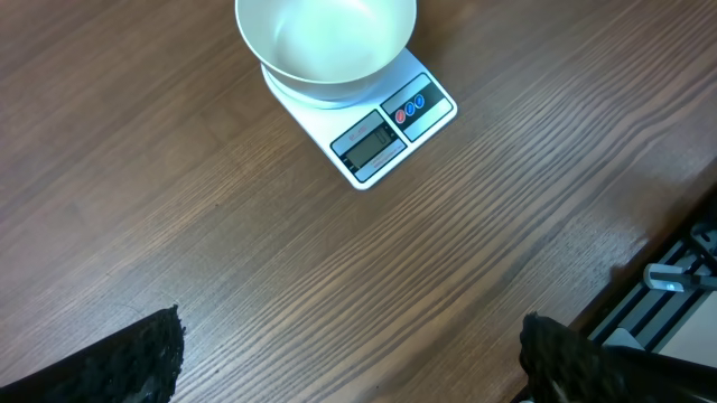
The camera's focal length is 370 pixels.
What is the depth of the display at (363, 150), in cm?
40.1
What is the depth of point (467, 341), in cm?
37.7
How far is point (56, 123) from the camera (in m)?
0.40
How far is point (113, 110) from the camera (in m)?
0.41
